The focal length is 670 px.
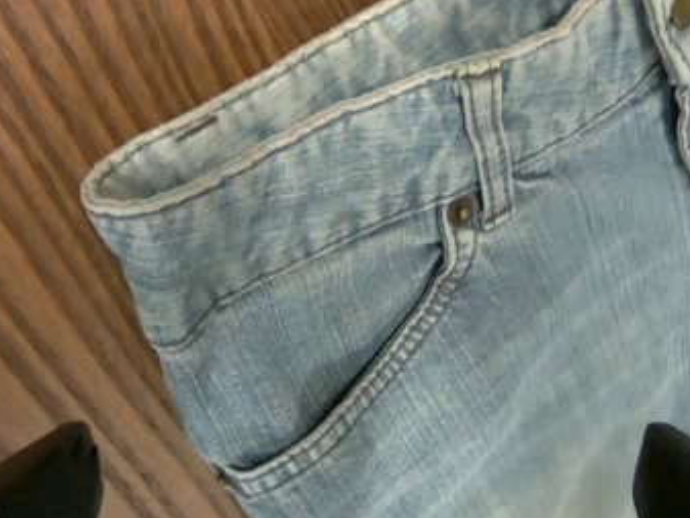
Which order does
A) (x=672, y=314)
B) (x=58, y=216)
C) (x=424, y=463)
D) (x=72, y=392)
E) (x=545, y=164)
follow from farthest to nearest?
(x=672, y=314) → (x=424, y=463) → (x=545, y=164) → (x=72, y=392) → (x=58, y=216)

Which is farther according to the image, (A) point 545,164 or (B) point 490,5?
(A) point 545,164

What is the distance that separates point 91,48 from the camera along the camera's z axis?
152mm

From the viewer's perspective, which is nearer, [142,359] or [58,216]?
[58,216]

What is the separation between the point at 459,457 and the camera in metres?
0.25

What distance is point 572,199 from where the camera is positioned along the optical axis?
0.726 ft

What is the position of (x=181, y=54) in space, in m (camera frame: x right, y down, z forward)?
(-0.039, -0.050, 0.160)

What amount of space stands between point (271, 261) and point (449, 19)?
0.08 m

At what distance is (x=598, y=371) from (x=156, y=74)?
20.5 centimetres

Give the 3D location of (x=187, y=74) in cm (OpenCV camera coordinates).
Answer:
(-3.9, -4.5, 16.2)

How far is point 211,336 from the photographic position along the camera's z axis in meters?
0.18

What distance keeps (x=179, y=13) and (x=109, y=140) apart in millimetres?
35

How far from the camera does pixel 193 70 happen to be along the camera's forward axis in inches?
6.39

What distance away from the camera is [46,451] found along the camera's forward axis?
8.5cm

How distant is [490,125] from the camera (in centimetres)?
18.9

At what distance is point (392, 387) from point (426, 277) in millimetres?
38

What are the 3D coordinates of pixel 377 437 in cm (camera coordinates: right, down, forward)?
(1.1, 5.8, 22.1)

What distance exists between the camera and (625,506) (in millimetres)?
315

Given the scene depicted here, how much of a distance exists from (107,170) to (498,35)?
0.379ft

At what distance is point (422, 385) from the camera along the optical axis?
8.77 inches

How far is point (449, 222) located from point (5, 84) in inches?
4.83

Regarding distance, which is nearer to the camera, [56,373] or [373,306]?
[56,373]

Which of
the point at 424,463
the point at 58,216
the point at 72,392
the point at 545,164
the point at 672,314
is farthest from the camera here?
the point at 672,314
